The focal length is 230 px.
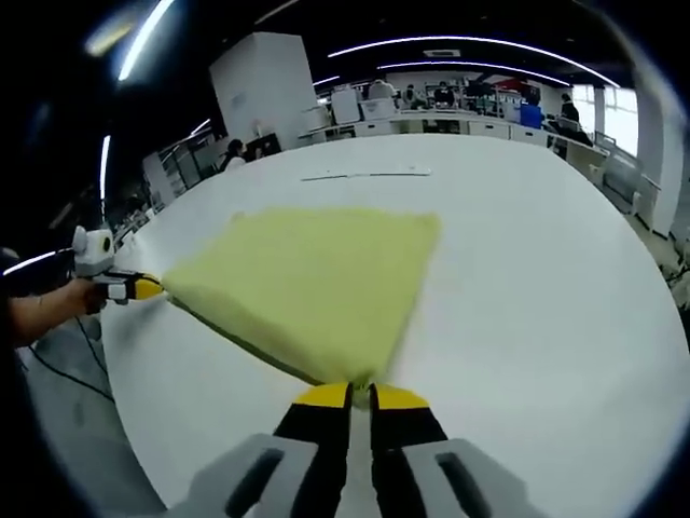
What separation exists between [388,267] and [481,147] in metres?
0.641

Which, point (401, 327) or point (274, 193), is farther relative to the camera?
point (274, 193)

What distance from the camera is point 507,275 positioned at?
0.173m

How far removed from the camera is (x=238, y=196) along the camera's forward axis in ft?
1.851

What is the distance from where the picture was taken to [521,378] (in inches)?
4.26

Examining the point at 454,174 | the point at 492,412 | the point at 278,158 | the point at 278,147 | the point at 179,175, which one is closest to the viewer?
the point at 492,412

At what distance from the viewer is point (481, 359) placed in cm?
12.7

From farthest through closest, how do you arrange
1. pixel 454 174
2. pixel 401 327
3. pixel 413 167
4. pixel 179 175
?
pixel 179 175 > pixel 413 167 > pixel 454 174 > pixel 401 327

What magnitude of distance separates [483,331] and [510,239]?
133 mm

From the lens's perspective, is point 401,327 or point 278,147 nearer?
point 401,327

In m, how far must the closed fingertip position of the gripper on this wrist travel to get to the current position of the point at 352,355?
0.019

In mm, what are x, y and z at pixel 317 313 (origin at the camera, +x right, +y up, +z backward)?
(-30, -28, -174)

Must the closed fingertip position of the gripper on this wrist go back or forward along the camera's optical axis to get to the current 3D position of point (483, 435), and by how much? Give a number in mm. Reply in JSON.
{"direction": "back", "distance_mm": 37}

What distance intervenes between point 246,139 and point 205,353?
3.077m

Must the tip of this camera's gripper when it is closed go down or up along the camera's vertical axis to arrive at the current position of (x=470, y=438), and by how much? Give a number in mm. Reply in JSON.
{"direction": "down", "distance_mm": 34}

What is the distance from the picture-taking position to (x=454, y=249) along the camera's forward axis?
0.213 m

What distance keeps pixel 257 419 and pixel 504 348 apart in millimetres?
175

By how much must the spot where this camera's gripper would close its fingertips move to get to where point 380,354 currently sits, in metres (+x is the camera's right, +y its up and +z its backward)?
(0.004, 0.007, -0.010)

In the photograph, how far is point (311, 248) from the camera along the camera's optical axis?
0.824 ft

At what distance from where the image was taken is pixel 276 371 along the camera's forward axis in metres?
0.149

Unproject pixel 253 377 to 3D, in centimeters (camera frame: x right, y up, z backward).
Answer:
(-7.7, -7.4, -14.8)

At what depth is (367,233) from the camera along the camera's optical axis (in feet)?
0.835

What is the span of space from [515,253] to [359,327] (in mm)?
176

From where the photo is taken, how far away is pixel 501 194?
291 millimetres

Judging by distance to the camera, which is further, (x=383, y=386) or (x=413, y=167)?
(x=413, y=167)

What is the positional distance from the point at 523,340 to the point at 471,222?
16.2 cm

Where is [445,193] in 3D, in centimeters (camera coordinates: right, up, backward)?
(13.7, 12.9, -31.4)
